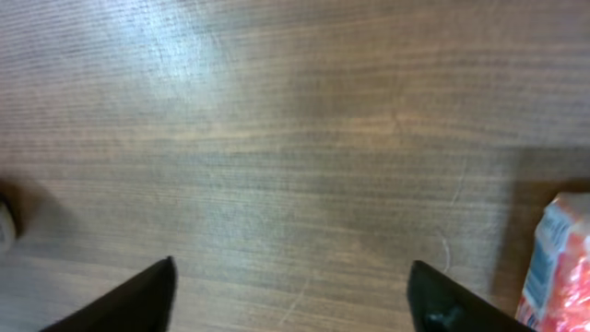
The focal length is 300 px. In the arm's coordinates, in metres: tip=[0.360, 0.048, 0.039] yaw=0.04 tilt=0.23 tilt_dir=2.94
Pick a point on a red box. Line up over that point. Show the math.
Red box: pixel (558, 268)
Where the gripper would land: (317, 200)
Gap right in the image ~ 0.089 m
Gap up in the image ~ -0.004 m
Image right, in the arm's axes = (cos(yaw), sin(yaw)) = (cos(0.04), sin(0.04)) = (0.999, 0.040)
Image up, in the arm's axes = (-sin(yaw), cos(yaw)) = (-0.040, 0.999)
Move = gap right * image right + gap up * image up = 0.089 * (0.999, 0.040) + (-0.004) * (-0.040, 0.999) = (0.089, 0.000) m
Target = tip + move = (0.360, 0.048) + (0.089, 0.000) = (0.449, 0.048) m
Length of the move = sqrt(0.089**2 + 0.000**2) = 0.089 m
Already lined up (within 0.02 m)? 0.089 >= 0.02, so no
